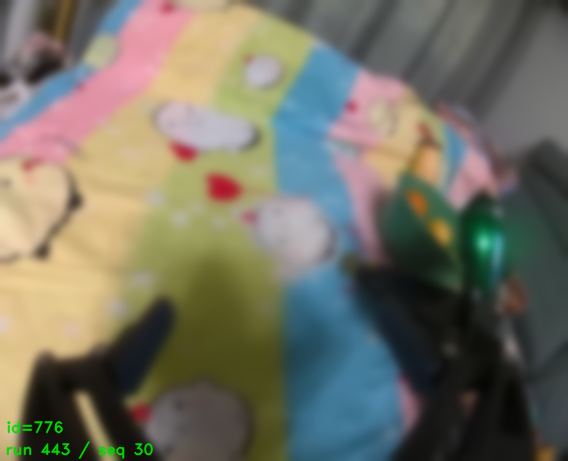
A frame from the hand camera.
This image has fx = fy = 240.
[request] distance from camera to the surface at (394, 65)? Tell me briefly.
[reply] Around 754 mm.
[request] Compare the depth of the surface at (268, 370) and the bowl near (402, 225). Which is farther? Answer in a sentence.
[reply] The bowl near (402, 225) is the farther one.
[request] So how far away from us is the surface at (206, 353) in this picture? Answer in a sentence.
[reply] It's 138 mm away.
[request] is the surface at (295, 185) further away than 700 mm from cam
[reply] No.
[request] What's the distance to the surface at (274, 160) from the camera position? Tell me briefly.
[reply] About 331 mm.
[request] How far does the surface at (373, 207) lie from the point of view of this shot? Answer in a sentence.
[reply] The camera is 365 mm from the surface at (373, 207).
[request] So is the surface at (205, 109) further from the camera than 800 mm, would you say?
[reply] No.
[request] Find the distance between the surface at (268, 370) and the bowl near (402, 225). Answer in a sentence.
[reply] It's about 228 mm.
